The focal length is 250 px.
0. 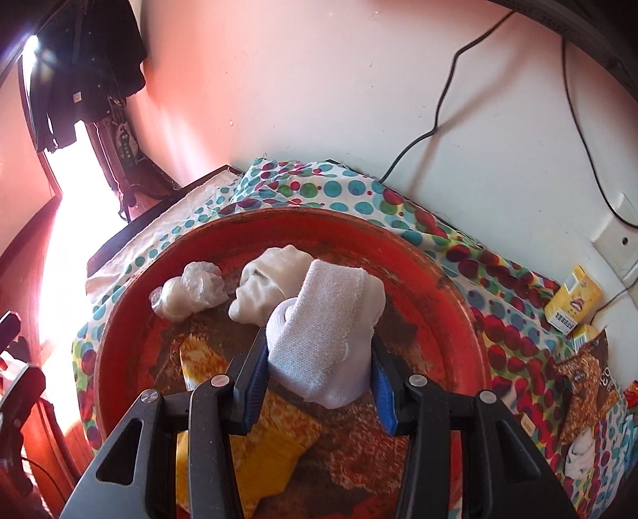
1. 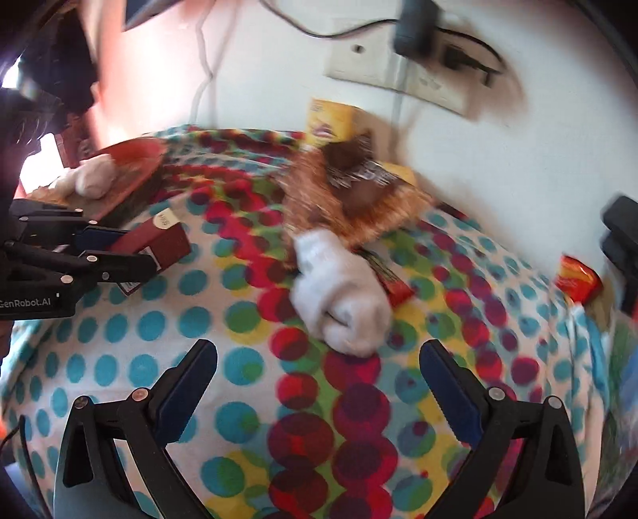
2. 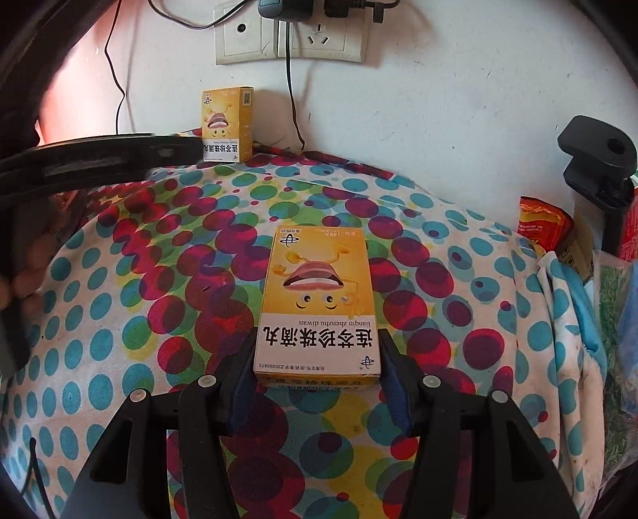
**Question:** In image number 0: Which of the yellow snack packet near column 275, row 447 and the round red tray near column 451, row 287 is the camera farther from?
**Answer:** The round red tray is the more distant one.

